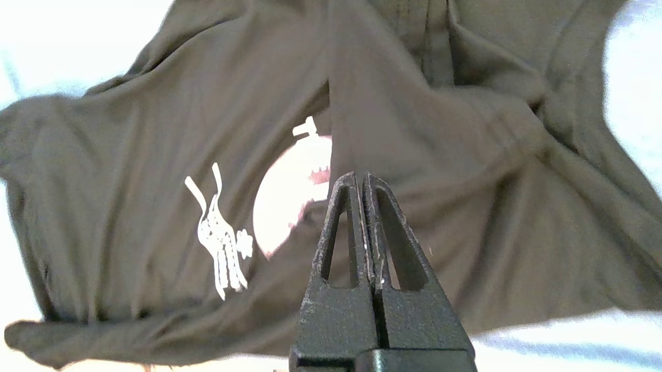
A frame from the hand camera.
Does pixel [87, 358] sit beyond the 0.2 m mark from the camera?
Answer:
yes
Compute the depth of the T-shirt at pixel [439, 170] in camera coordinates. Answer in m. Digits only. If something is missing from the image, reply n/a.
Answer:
0.187
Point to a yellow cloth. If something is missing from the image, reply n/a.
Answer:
n/a
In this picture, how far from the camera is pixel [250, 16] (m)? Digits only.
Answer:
0.243
